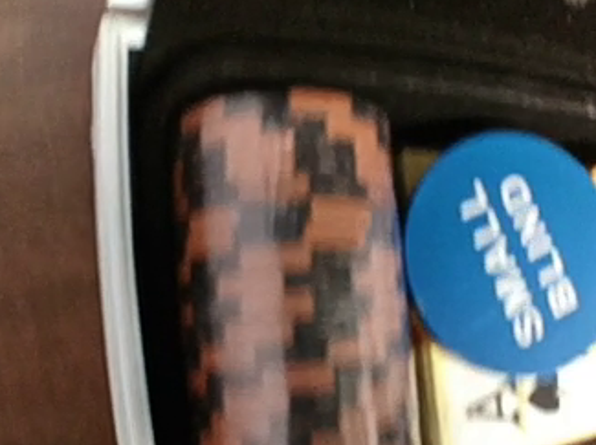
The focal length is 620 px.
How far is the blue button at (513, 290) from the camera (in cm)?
11.6
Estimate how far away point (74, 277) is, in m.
0.112
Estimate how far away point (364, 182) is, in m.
0.093
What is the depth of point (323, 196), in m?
0.090
